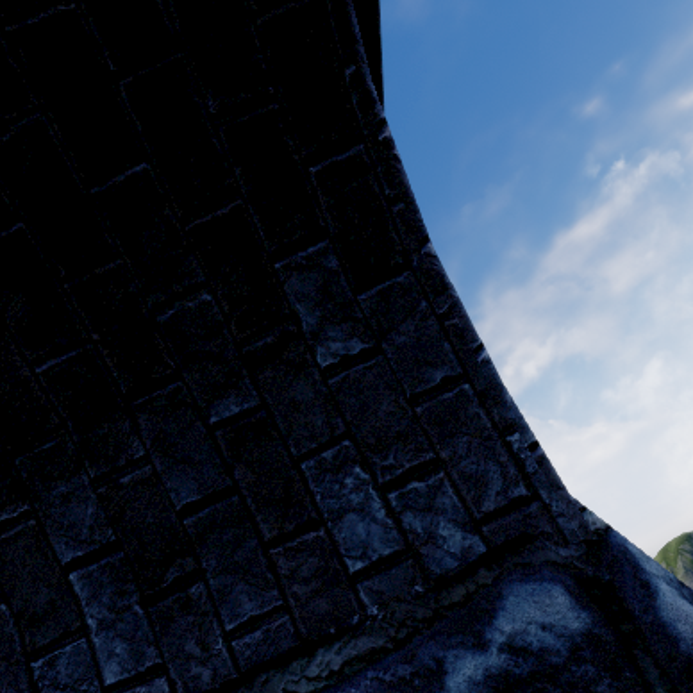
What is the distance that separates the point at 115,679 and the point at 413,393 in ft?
3.47

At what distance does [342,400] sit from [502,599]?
0.62m

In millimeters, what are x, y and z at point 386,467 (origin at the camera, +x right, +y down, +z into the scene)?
(99, 321, 1488)

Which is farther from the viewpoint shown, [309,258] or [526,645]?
[309,258]

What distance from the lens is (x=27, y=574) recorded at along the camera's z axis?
1343 mm

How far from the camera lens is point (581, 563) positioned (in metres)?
1.36

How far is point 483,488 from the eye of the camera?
146cm

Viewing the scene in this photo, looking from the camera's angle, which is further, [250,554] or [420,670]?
[250,554]

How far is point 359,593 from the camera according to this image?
1342 millimetres

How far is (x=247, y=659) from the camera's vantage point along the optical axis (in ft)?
4.18

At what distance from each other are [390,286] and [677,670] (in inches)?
42.9

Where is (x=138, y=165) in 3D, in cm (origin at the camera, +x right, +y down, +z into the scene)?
(-51, -43, 140)

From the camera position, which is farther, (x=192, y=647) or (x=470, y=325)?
(x=470, y=325)

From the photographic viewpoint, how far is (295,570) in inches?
54.0

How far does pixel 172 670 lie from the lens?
4.15 ft

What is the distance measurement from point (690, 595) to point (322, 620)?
85cm

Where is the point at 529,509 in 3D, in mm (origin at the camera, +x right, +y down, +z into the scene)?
(441, 408, 1428)

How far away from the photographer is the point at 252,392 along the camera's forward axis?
1.50 meters

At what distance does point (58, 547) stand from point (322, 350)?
877mm

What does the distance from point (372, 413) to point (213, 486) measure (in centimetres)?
46

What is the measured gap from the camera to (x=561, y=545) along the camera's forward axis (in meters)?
1.39
